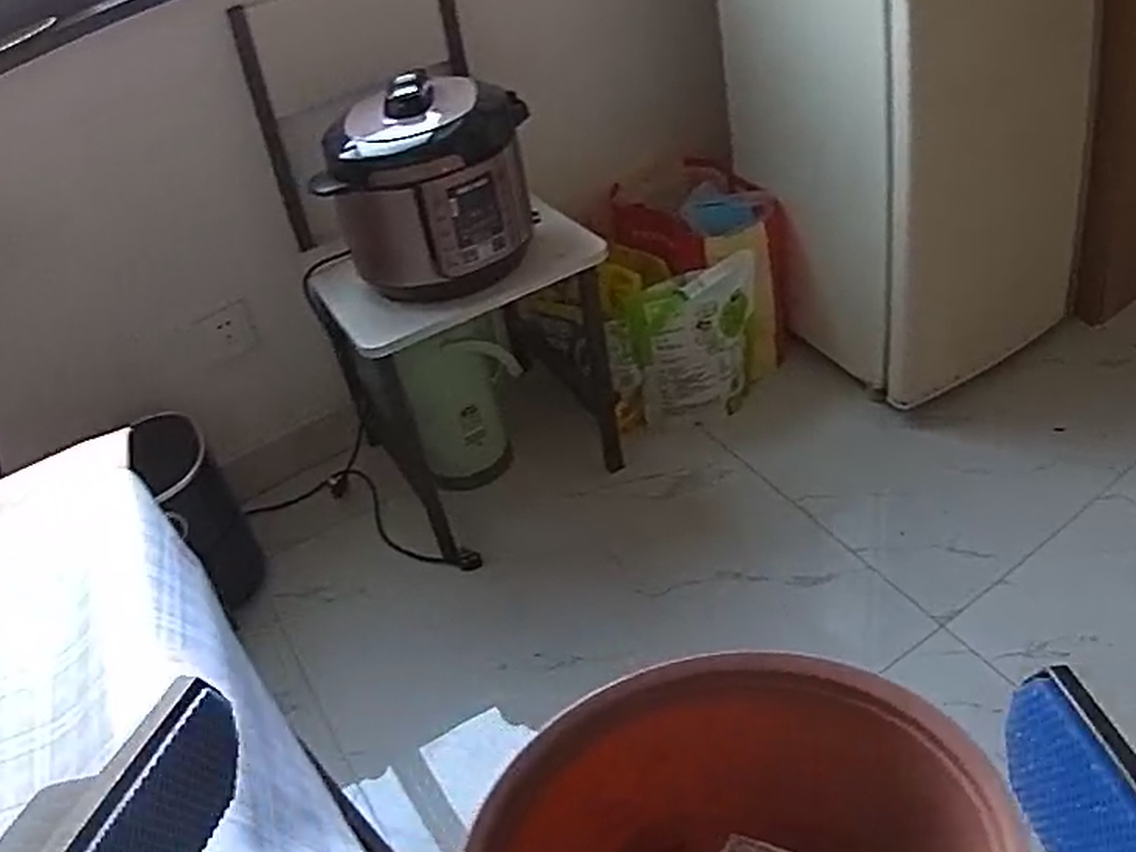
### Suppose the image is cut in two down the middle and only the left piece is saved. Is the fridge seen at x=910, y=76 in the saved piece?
no

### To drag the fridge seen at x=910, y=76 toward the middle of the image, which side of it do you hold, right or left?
left

